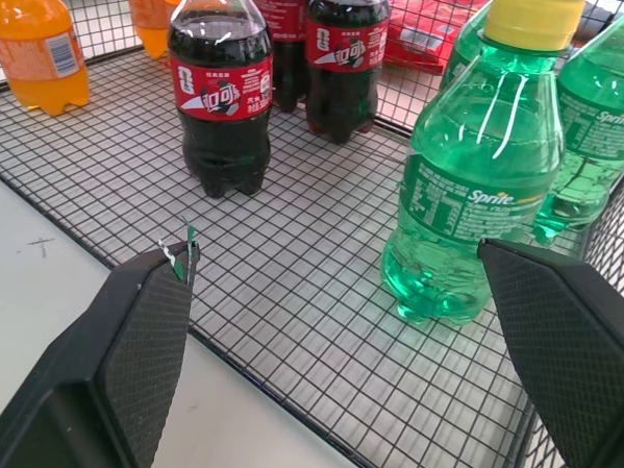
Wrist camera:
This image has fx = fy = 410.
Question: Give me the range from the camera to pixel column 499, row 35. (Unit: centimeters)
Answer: 14.6 cm

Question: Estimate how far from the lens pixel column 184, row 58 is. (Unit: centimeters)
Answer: 23.1 cm

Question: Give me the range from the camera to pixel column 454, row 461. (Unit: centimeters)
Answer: 18.3 cm

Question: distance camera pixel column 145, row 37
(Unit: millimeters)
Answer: 434 mm

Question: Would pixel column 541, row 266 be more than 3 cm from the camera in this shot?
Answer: yes

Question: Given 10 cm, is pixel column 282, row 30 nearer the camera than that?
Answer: no

